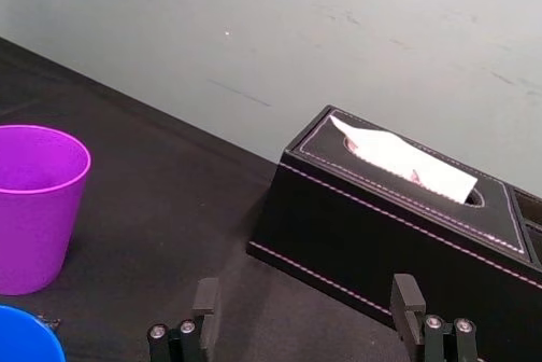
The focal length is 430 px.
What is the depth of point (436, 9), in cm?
59.1
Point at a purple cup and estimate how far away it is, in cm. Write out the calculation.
Position in the image: (18, 173)
Edges: (11, 125), (50, 282)
Apparent size = √((50 - 11)² + (282 - 125)²) = 162 px
Actual size ≈ 9.4 cm
Distance from the camera = focal length · actual size / apparent size = 430 · 9.4 / 162 = 25.0 cm
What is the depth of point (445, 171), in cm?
30.9
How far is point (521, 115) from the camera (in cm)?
60.4
